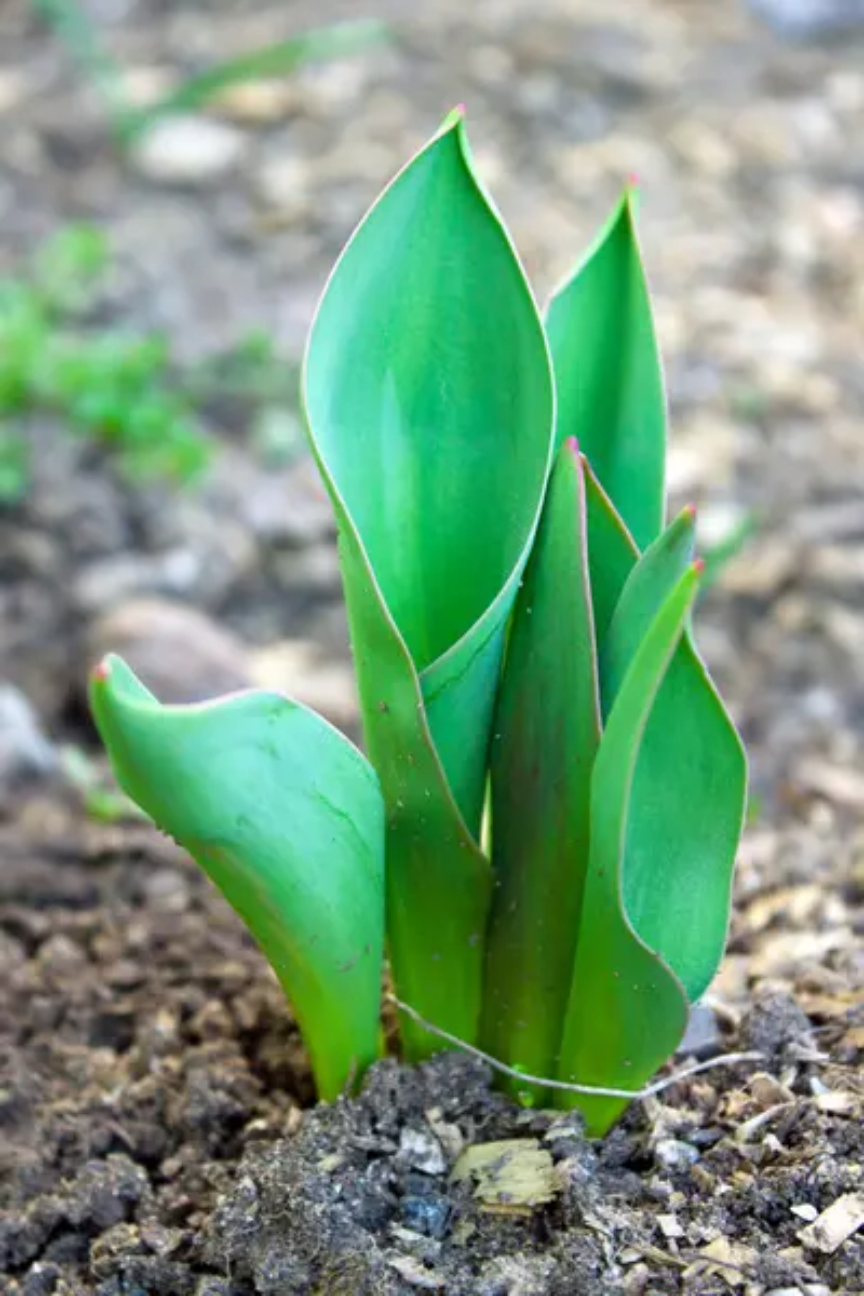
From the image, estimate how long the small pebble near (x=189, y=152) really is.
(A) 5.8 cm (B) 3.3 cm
B

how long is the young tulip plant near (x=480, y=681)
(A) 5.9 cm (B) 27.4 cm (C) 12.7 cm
C

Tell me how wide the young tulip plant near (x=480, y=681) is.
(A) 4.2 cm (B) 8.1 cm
B

